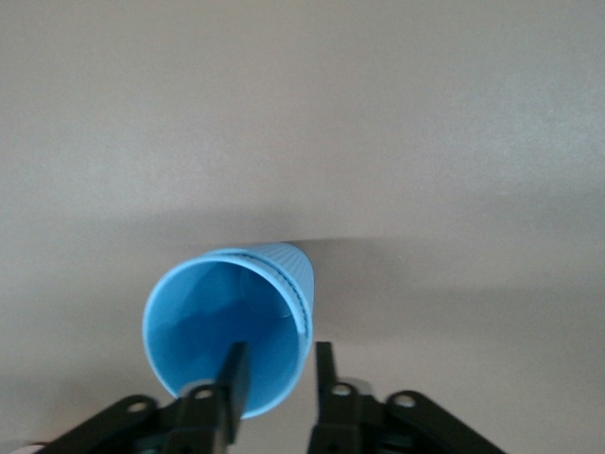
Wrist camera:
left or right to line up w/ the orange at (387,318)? not in this picture
